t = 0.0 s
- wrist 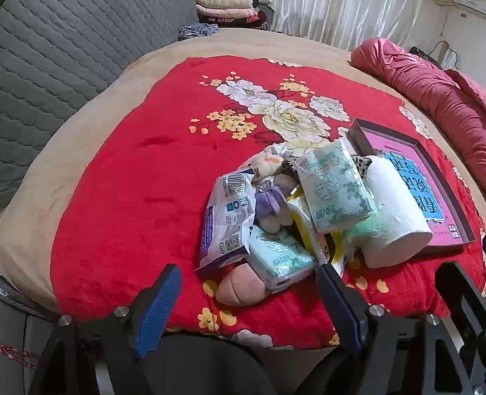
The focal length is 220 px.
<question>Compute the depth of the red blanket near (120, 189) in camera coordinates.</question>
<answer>253 mm</answer>
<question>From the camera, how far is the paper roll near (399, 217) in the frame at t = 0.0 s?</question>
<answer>183 mm</answer>
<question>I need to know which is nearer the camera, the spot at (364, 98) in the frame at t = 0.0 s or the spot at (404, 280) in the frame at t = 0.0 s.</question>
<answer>the spot at (404, 280) in the frame at t = 0.0 s</answer>
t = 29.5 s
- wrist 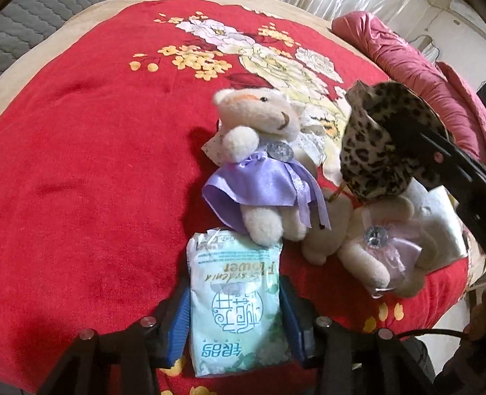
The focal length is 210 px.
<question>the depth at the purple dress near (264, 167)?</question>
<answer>107 mm</answer>
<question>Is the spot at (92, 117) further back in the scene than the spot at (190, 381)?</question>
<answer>yes</answer>
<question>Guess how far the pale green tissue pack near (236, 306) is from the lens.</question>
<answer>91 mm</answer>
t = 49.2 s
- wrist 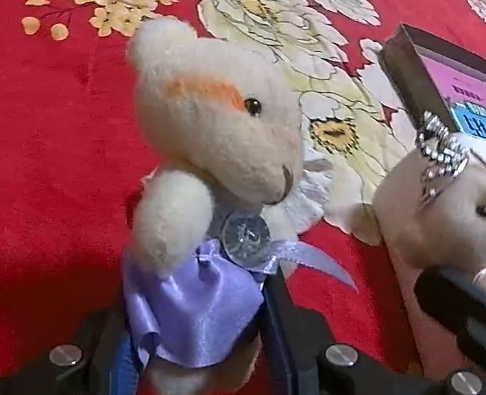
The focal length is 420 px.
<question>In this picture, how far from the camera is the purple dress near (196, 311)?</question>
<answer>93 mm</answer>
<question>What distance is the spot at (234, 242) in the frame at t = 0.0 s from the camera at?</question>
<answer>177 mm</answer>
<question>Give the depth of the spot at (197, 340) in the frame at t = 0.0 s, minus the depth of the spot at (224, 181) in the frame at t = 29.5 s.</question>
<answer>69 mm</answer>
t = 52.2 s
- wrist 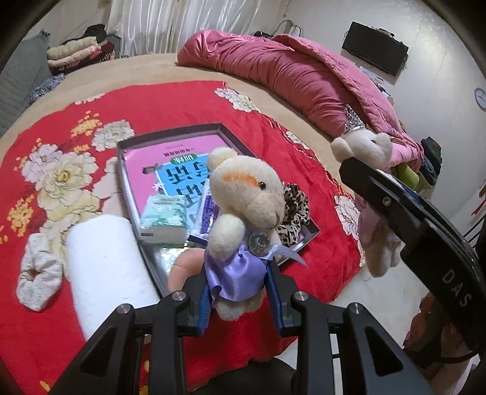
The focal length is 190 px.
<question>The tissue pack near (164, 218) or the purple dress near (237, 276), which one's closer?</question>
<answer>the purple dress</answer>
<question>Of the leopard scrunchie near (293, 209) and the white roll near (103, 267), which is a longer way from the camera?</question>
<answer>the leopard scrunchie</answer>
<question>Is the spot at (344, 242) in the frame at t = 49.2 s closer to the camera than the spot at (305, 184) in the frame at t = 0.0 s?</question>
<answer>no</answer>
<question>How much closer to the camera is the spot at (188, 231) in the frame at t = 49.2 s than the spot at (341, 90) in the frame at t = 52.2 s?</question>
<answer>390 mm</answer>
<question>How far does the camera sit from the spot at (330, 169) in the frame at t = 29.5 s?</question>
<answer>190 mm</answer>
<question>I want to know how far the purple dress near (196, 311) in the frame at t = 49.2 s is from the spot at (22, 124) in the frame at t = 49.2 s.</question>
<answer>166 mm</answer>
